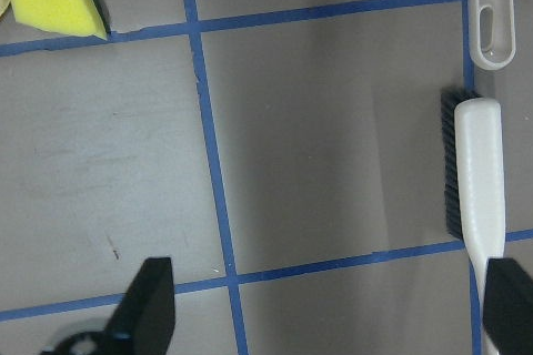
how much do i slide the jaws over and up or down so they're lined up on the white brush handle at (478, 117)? Right by 0.136m / up by 0.006m.
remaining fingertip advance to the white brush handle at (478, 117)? 0.280m.
